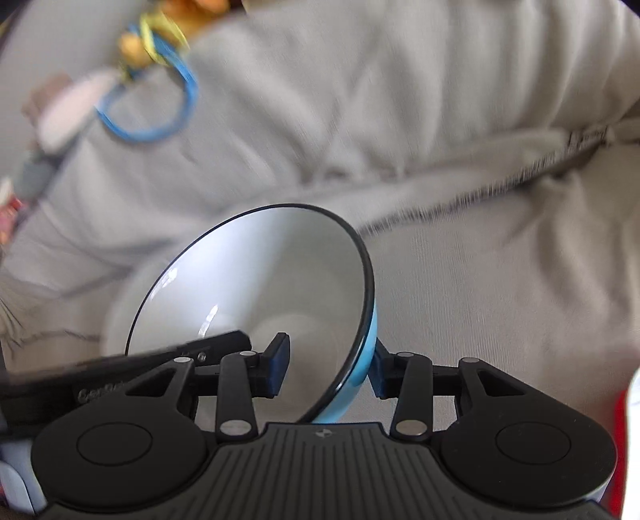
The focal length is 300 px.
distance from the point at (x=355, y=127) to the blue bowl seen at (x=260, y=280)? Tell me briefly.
Around 24.2 cm.
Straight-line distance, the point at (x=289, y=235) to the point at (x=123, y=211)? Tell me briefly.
Straight line: 41.3 cm.
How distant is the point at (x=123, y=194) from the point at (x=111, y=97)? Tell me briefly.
The distance is about 17.0 cm.
